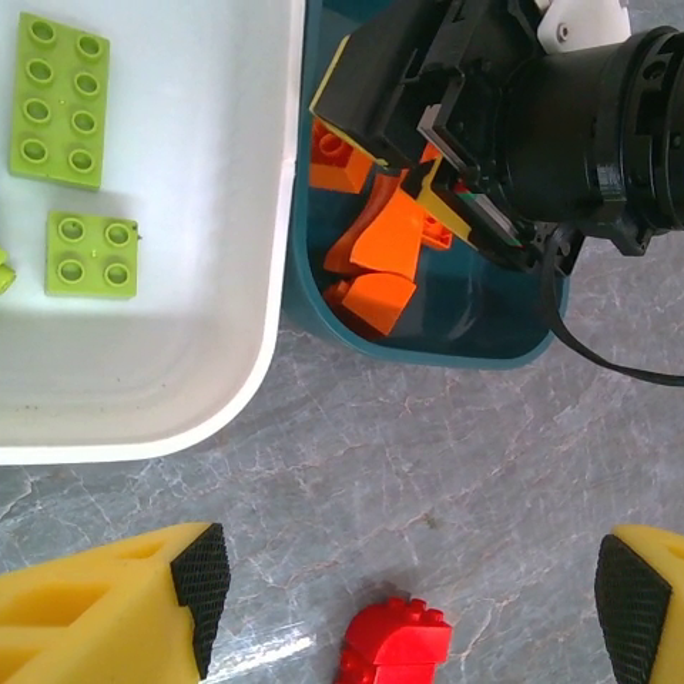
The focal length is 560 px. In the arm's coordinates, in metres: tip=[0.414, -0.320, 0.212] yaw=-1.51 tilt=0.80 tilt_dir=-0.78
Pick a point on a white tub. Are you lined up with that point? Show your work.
White tub: pixel (170, 399)
Spot straight below the gripper: (154, 440)
Gap right in the image ≈ 0.002 m
Gap up in the image ≈ 0.019 m
Image right, in the arm's axes = (cos(yaw), sin(yaw)) = (cos(-1.51), sin(-1.51)) = (0.061, -0.998)
Image up, in the arm's axes = (-sin(yaw), cos(yaw)) = (0.998, 0.061)
Move = gap right × image right + gap up × image up = 0.002 × (0.061, -0.998) + 0.019 × (0.998, 0.061) = (0.019, -0.001) m
Target = tip + move = (0.414, -0.320) + (0.019, -0.001) = (0.433, -0.321) m
Length of the move = √(0.019² + (-0.001)²) = 0.019 m
Lined up (within 0.02 m)? 0.019 < 0.02, so yes
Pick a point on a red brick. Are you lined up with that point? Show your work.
Red brick: pixel (391, 644)
Spot straight below the gripper: (154, 440)
Gap right in the image ≈ 0.105 m
Gap up in the image ≈ -0.110 m
Image right, in the arm's axes = (cos(yaw), sin(yaw)) = (cos(-1.51), sin(-1.51)) = (0.061, -0.998)
Image up, in the arm's axes = (-sin(yaw), cos(yaw)) = (0.998, 0.061)
Move = gap right × image right + gap up × image up = 0.105 × (0.061, -0.998) + (-0.110) × (0.998, 0.061) = (-0.103, -0.111) m
Target = tip + move = (0.414, -0.320) + (-0.103, -0.111) = (0.311, -0.431) m
Length of the move = √((-0.103)² + (-0.111)²) = 0.151 m
Lined up (within 0.02 m)? 0.151 ≥ 0.02, so no
